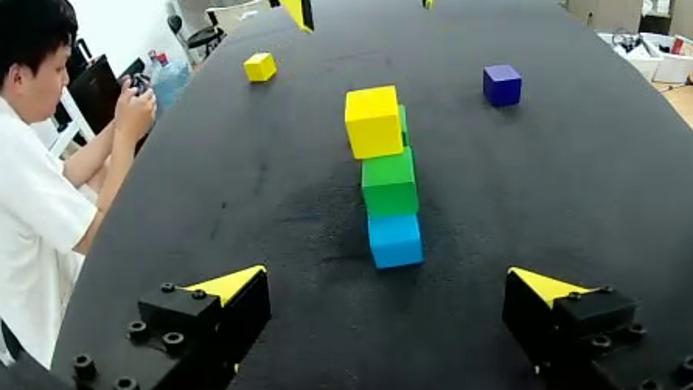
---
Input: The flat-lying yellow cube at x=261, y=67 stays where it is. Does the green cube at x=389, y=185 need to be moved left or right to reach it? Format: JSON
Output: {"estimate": "left"}
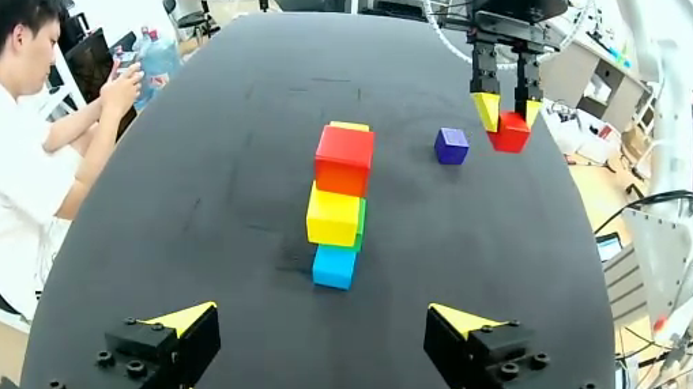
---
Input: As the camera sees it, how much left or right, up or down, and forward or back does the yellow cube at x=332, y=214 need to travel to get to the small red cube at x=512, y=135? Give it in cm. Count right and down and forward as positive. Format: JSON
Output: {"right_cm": 16.6, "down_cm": -6.8, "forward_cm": 4.2}
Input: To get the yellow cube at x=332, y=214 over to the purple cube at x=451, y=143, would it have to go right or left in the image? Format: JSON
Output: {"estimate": "right"}
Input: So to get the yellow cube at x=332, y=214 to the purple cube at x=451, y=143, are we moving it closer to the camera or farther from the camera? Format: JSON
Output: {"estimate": "farther"}
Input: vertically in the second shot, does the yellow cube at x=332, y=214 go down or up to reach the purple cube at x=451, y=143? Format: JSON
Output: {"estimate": "up"}
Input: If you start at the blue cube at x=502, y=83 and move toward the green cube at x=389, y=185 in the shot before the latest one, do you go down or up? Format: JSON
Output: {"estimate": "down"}
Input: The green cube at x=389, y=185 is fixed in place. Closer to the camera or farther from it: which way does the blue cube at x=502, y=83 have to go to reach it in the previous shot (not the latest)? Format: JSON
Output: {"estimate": "closer"}
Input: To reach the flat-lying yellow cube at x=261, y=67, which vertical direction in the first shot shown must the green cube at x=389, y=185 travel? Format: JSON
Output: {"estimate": "up"}
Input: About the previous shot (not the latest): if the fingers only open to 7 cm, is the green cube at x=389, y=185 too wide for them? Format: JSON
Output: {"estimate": false}
